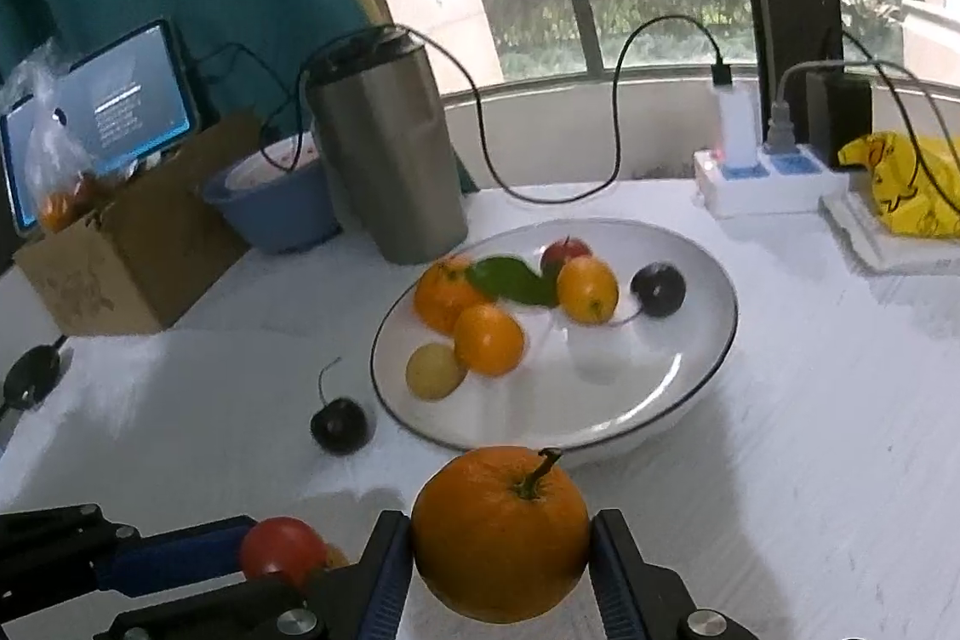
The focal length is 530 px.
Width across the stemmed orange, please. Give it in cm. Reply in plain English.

To grasp the stemmed orange, the gripper must open about 4.0 centimetres.

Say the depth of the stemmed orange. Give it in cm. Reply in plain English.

The stemmed orange appears at a camera distance of 10.5 centimetres.

